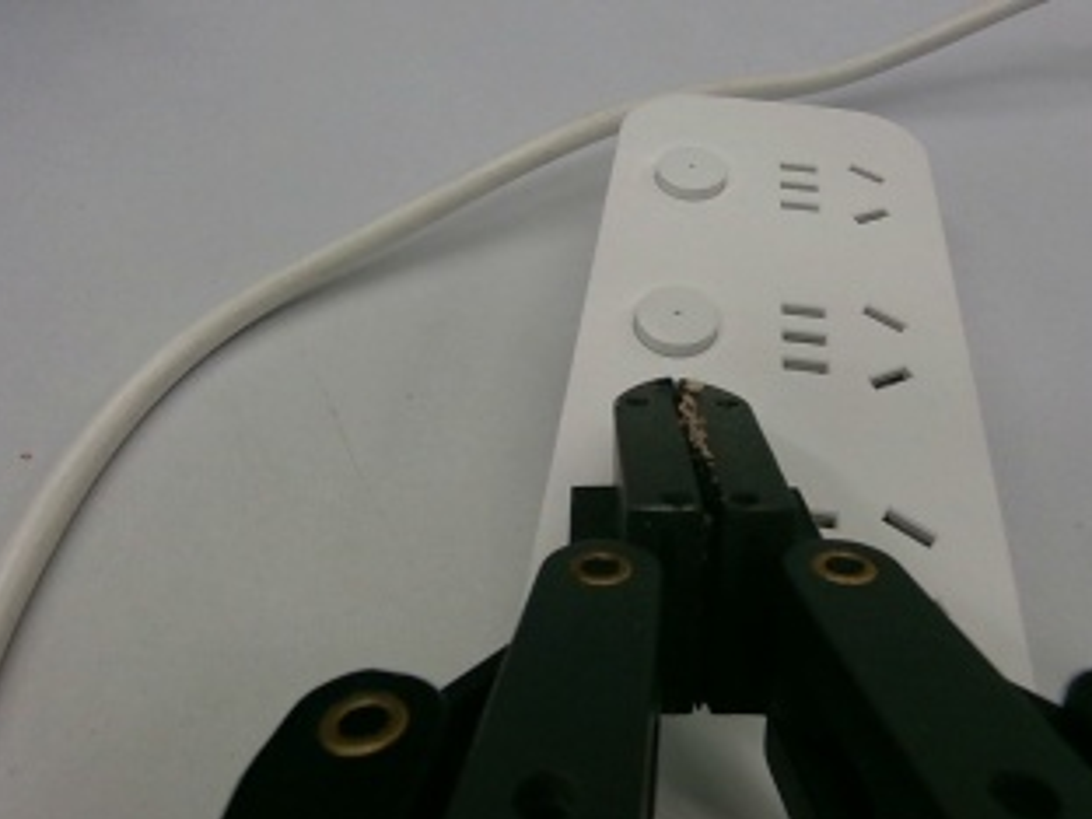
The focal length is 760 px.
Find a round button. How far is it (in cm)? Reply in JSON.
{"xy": [677, 320], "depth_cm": 12.8}
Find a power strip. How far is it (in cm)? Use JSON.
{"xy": [771, 285], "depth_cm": 13.6}
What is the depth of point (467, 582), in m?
0.132
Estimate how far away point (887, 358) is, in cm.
12.6
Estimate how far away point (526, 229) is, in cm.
19.1
